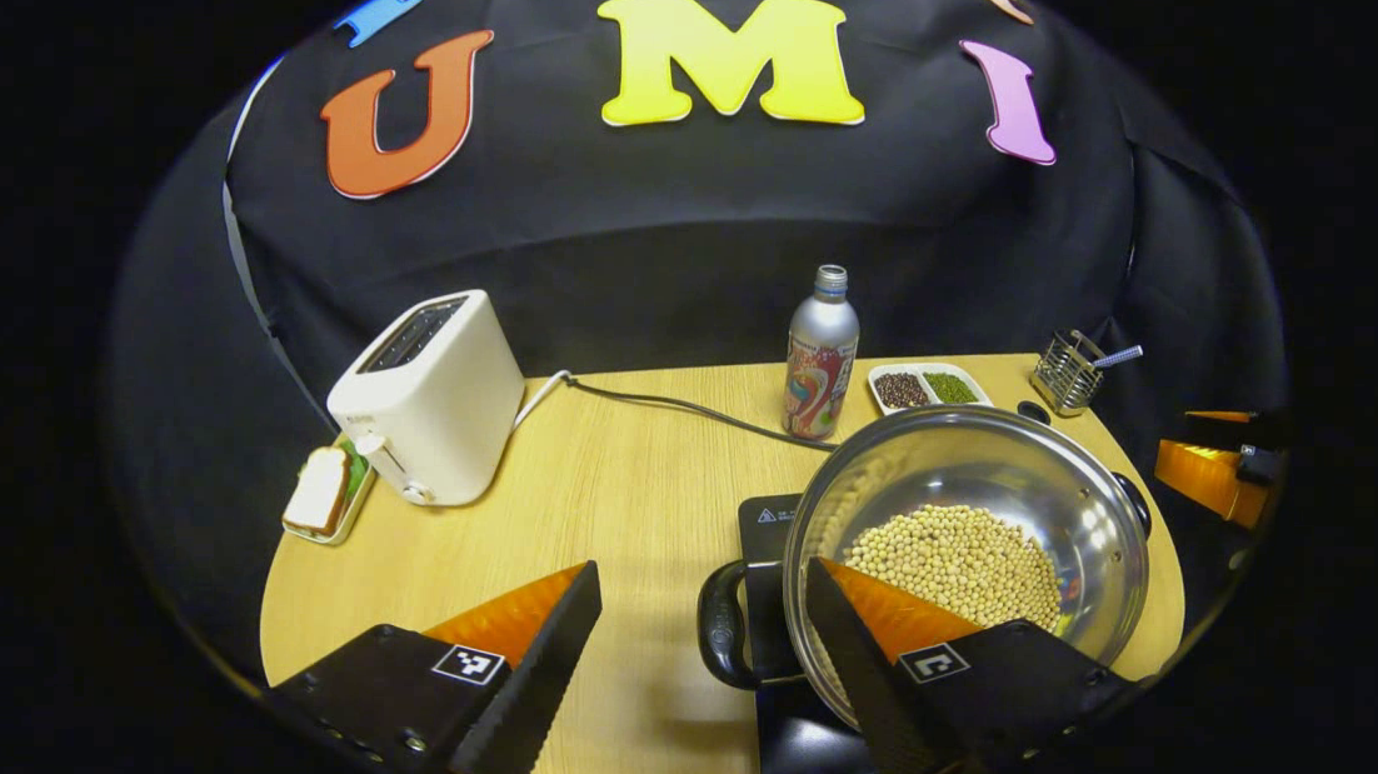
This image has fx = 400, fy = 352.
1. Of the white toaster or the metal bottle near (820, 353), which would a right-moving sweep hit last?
The metal bottle.
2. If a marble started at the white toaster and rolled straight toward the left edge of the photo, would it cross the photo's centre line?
No.
